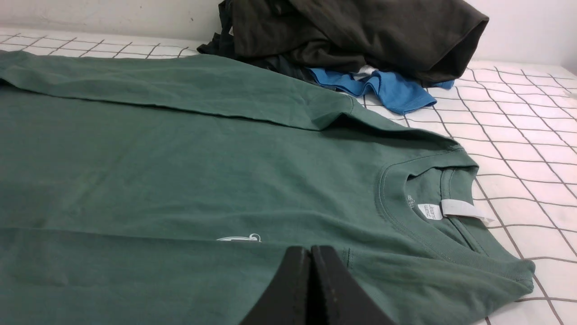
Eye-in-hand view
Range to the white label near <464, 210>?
369 mm.
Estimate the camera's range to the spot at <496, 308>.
281 mm.
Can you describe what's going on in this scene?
A dark green garment is spread out over a white surface marked with a grid of thin lines. Behind it lie some crumpled fabrics, one dark and one bright blue. A dark gripper pokes in from the bottom edge of the view.
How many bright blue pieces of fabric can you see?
Just one.
